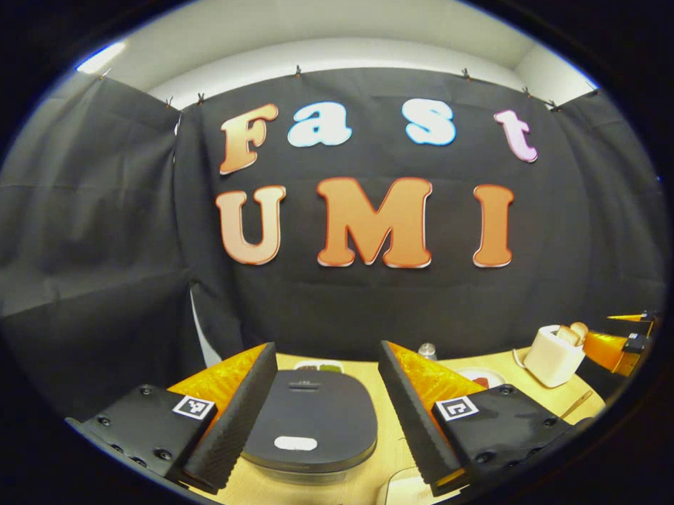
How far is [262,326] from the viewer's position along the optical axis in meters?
0.883

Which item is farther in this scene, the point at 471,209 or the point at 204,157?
the point at 204,157

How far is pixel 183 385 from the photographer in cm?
7.3

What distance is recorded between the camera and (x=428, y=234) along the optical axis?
2.197 ft

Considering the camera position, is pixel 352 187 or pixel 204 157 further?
pixel 204 157

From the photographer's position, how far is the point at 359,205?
27.62 inches

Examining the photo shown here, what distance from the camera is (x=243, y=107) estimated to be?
0.781 m

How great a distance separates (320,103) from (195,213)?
759 mm

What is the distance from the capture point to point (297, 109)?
72.8 centimetres

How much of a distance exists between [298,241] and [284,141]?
1.428 feet

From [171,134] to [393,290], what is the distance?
1.309 m

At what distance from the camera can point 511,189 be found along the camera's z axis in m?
0.617

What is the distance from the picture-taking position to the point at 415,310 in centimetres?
71.0

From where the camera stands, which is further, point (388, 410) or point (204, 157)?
point (204, 157)

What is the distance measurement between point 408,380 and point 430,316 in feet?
2.247

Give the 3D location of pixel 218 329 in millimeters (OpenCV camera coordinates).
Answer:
(-583, 434, 970)

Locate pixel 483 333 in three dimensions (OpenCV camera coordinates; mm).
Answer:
(509, 313, 629)
